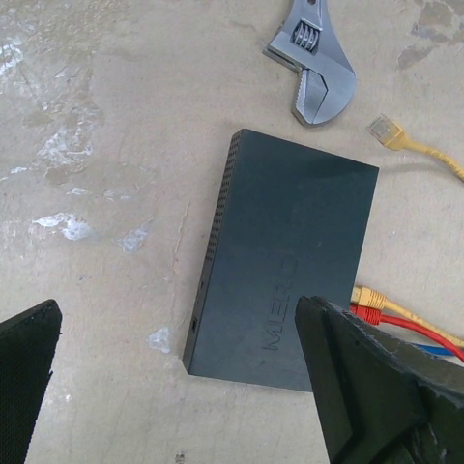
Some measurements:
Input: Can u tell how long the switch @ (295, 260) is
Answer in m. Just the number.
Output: 0.157
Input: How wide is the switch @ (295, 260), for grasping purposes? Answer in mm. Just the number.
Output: 103
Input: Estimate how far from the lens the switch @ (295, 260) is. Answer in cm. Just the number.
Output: 27.1
